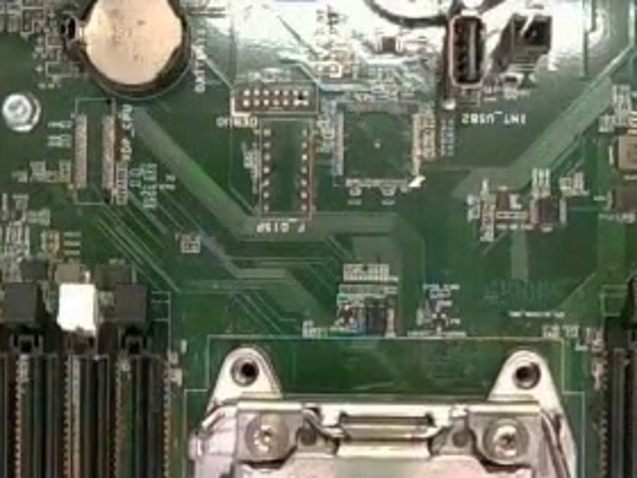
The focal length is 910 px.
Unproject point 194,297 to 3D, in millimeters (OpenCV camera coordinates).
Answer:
(-25, 12, 182)

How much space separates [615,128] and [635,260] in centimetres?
2.7

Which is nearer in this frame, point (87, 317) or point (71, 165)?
point (87, 317)

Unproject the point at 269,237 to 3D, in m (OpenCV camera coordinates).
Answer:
(-0.010, 0.000, 0.182)

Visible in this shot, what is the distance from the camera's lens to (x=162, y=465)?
6.96 inches

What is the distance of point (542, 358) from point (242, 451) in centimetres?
6.2

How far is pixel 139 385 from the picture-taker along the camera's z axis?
17.8cm

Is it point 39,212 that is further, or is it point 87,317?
point 39,212

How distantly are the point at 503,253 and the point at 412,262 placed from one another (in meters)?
0.018

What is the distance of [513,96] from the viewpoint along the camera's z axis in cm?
18.4

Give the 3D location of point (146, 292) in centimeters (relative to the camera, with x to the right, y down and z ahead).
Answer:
(-3.1, 1.0, 16.5)

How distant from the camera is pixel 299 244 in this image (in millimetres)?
182

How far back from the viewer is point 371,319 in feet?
0.589

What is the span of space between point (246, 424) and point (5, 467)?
49 mm

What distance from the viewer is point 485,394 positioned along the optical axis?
178mm

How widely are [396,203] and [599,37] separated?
53 millimetres

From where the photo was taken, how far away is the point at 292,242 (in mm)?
182

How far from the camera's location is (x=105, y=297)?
0.177m

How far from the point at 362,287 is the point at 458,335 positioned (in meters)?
0.021

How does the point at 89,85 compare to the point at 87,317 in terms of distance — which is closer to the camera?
the point at 87,317

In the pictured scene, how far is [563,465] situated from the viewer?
16.7cm
